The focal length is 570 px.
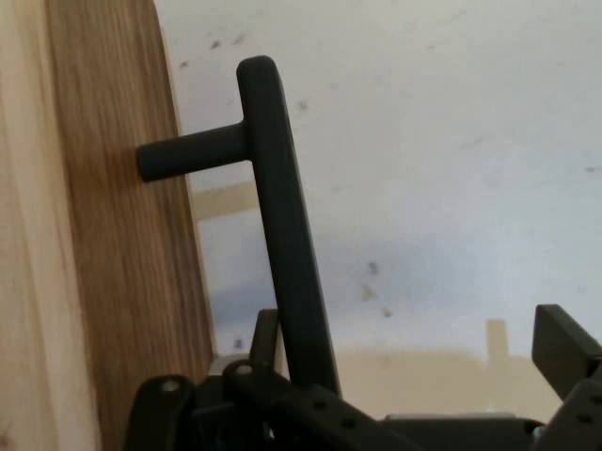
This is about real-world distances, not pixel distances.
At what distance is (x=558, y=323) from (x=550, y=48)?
15.3 cm

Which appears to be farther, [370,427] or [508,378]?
[508,378]

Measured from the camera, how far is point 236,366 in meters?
0.132

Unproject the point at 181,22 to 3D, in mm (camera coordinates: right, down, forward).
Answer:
(-61, -102, 288)

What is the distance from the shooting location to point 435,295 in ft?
0.809

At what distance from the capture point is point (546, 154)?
248 mm

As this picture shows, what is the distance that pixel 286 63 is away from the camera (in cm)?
27.5

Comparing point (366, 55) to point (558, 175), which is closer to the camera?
point (558, 175)

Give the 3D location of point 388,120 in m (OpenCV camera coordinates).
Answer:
(0.040, -0.048, 0.262)

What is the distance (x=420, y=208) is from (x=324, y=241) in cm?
4.6

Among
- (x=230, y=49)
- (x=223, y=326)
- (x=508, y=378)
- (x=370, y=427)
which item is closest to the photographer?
(x=370, y=427)

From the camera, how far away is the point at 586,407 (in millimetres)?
105

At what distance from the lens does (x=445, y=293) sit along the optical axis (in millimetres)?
246

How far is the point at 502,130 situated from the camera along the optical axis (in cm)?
25.3

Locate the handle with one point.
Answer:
(282, 226)

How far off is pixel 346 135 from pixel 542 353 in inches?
5.33

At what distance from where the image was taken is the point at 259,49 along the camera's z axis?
0.279 metres

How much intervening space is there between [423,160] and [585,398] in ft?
0.529
